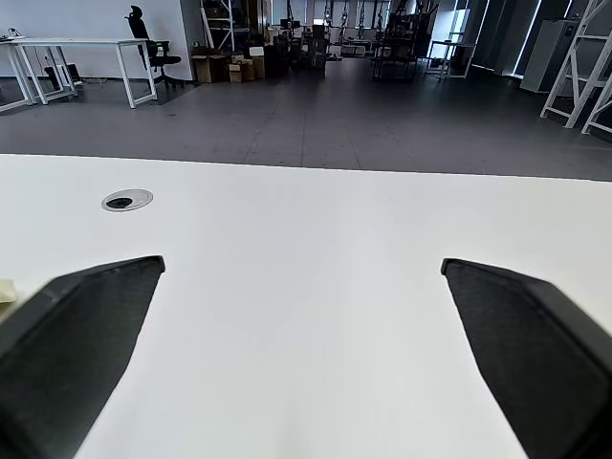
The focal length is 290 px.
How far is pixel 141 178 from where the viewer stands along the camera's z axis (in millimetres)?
427

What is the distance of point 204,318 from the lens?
242 mm

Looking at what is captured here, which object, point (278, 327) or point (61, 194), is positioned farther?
point (61, 194)

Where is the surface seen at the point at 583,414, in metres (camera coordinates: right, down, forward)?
(0.048, 0.029, 0.049)

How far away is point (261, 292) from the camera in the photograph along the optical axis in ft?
0.877

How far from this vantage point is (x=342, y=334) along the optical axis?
235mm

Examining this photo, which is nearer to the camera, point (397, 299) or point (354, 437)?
point (354, 437)

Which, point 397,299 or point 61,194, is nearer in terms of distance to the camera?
point 397,299

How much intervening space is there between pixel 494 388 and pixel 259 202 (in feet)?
1.136

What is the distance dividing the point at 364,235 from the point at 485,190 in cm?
23.5

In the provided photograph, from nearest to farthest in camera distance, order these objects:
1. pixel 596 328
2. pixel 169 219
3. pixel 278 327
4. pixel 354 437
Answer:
1. pixel 596 328
2. pixel 354 437
3. pixel 278 327
4. pixel 169 219

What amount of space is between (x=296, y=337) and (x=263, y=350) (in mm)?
28

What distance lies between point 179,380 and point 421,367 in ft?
0.568

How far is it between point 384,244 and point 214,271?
7.39 inches

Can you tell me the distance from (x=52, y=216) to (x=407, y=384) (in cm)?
42.1

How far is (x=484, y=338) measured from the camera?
79 millimetres

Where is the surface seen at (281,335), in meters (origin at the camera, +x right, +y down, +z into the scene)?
(-0.020, 0.072, 0.233)

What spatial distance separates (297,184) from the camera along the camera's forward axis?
1.420 feet

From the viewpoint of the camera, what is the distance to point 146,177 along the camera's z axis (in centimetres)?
43.0

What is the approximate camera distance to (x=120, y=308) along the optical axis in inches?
3.12

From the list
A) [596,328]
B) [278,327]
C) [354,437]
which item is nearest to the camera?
[596,328]

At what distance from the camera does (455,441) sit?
17.8cm

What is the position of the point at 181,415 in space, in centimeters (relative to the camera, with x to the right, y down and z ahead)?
(-7.9, 10.8, 18.5)
